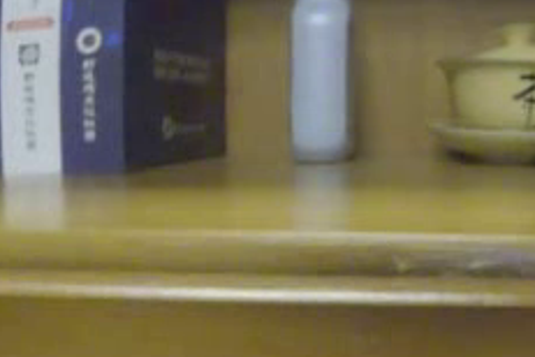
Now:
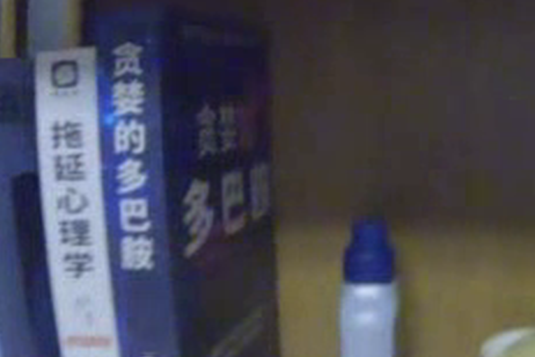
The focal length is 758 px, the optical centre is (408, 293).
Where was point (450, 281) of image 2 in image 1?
[401, 40]
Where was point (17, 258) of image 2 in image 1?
out of view
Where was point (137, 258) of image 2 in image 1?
out of view
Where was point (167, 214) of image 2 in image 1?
out of view
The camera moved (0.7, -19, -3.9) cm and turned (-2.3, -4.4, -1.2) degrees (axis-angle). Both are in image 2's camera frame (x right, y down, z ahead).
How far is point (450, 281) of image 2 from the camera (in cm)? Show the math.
Same point in image 1: (401, 40)
Lens distortion: too large to triangulate
Depth by eye ≈ 49.9 cm
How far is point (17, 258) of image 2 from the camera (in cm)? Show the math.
Same point in image 1: out of view, so can't triangulate
Depth by eye ≈ 34.5 cm
